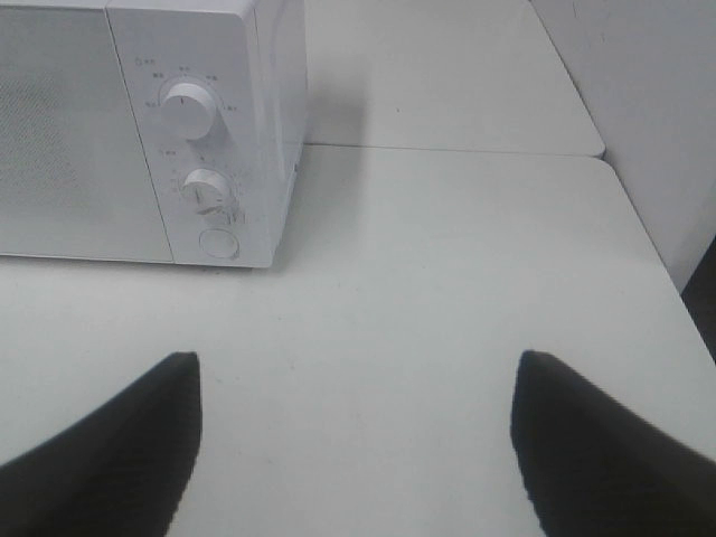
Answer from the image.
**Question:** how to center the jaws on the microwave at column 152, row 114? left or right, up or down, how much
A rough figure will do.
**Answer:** 6 inches to the left and 1 inch up

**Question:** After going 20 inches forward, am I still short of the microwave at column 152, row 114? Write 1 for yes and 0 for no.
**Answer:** 0

